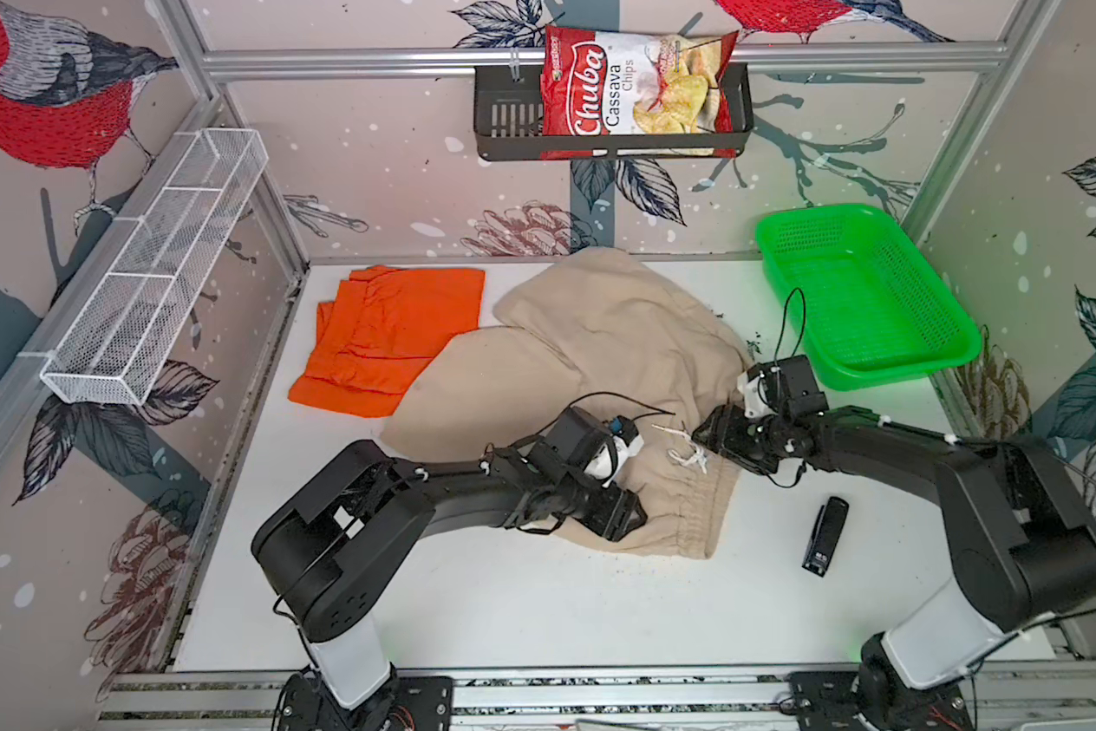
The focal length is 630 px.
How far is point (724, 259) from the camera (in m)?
1.27
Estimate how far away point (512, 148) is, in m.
0.94
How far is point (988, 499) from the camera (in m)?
0.48
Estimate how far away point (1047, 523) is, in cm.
49.5
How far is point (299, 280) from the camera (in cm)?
126.7
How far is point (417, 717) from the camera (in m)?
0.74
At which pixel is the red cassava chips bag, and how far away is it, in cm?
(597, 81), 88.8 cm
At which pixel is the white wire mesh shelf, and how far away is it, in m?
(214, 176), 0.920 m
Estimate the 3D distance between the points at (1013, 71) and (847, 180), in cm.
28.7
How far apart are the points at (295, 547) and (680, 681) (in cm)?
53.7
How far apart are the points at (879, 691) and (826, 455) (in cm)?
24.8
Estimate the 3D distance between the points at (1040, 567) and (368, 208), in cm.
109.4
